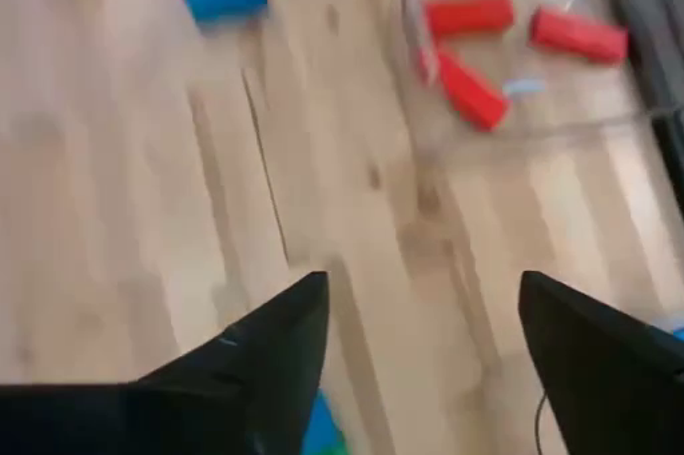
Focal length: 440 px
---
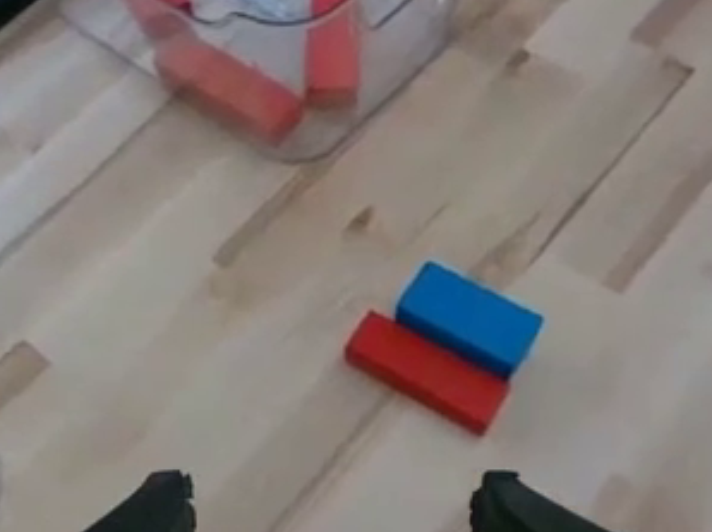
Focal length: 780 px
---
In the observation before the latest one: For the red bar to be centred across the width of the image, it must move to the left.
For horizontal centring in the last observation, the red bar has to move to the right.
